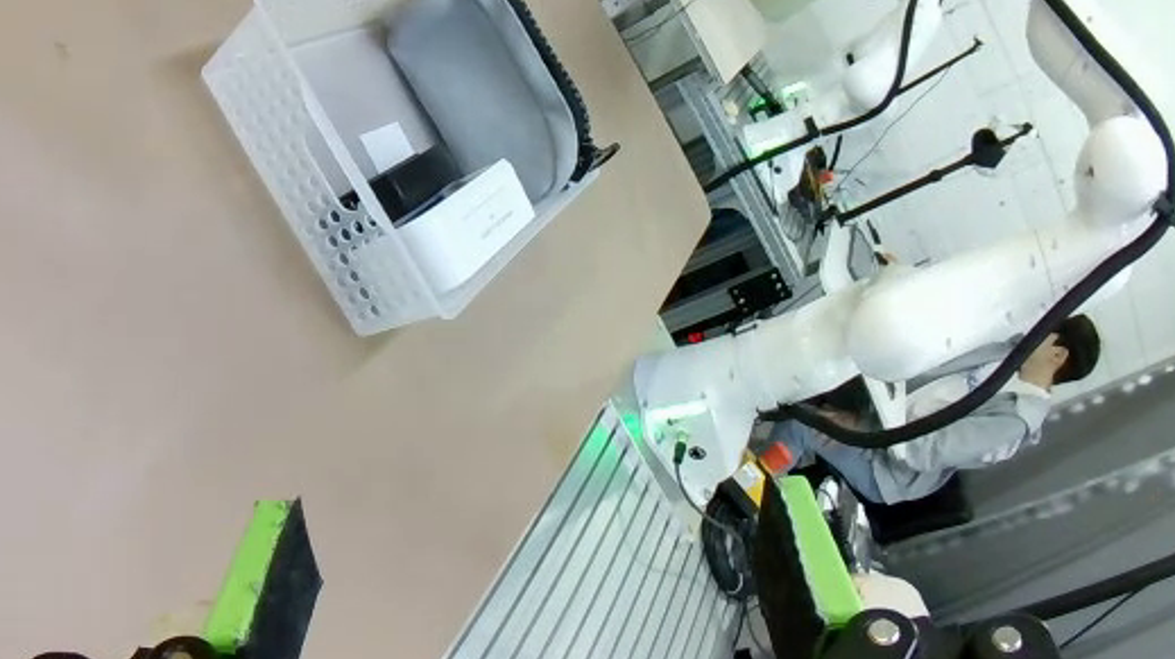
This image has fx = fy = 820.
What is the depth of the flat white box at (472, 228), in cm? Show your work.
Actual size ≈ 4.7 cm
Edge pixels: (449, 196), (493, 256)
Size in pixels = √((493 − 449)² + (256 − 196)²) = 74 px
Distance from the camera = focal length × actual size / size in pixels = 820 × 4.7 / 74 = 52.1 cm
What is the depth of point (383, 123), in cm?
59.4
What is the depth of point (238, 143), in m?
0.479
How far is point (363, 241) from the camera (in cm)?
45.8
